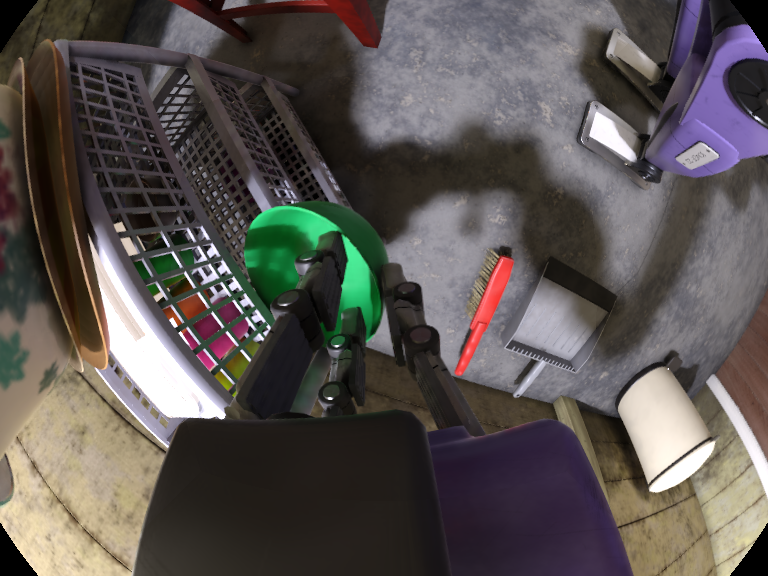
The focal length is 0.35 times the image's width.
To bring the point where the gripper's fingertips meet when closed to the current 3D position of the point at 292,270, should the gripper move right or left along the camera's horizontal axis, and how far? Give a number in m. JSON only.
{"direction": "left", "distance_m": 0.073}

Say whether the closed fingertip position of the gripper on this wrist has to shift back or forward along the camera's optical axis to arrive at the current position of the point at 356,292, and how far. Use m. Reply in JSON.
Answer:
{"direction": "forward", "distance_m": 0.080}

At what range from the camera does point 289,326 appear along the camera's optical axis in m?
0.082

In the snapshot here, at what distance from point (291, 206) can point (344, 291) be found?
0.350 feet

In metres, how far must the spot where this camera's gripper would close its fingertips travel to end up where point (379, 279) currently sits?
0.013

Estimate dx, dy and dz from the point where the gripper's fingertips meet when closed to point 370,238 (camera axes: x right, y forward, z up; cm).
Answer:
(0.0, 0.9, 3.6)

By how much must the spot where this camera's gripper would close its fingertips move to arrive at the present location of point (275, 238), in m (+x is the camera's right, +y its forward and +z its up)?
(-0.079, 0.051, 0.046)

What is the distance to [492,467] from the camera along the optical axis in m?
0.033

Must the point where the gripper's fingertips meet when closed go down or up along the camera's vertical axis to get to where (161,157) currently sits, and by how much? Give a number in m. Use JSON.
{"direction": "up", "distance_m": 0.113}

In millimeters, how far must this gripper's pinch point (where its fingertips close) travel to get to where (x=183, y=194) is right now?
161

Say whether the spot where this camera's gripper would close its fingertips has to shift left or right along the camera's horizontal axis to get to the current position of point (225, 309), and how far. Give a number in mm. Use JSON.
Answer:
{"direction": "left", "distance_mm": 120}

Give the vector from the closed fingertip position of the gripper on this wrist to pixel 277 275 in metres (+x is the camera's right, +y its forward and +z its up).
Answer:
(-0.083, 0.067, 0.017)

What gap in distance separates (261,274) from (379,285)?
11.2cm

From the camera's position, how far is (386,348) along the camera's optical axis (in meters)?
0.648

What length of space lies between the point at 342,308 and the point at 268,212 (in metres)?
0.109

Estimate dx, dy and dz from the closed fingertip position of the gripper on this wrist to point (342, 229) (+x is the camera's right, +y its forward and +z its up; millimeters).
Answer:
(-14, -10, 38)

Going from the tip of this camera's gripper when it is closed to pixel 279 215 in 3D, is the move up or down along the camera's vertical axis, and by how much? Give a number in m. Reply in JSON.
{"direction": "up", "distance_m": 0.058}

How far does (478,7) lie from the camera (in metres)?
0.275

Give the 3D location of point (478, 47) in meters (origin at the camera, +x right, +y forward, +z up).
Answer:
(0.164, 0.319, 0.418)

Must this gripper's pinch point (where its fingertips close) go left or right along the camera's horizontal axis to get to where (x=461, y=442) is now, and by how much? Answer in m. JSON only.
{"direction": "right", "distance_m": 0.022}
